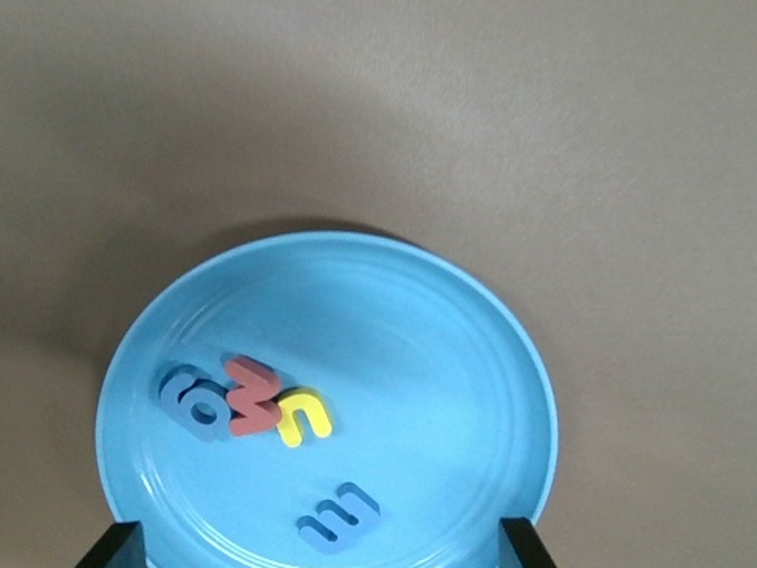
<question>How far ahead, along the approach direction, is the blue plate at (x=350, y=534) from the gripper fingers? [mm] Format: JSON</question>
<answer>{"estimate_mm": 114}</answer>
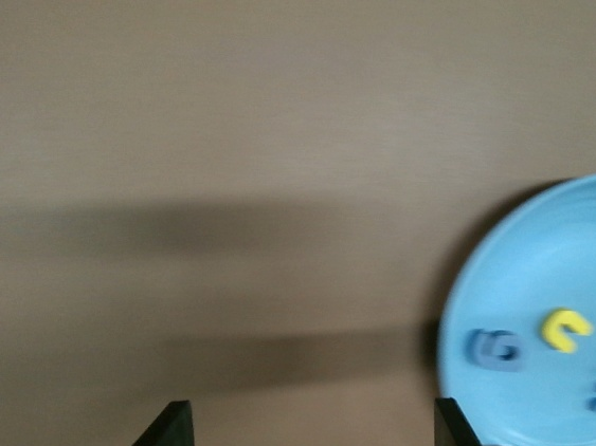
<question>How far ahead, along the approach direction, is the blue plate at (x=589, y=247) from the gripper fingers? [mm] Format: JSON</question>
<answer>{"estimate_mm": 83}</answer>
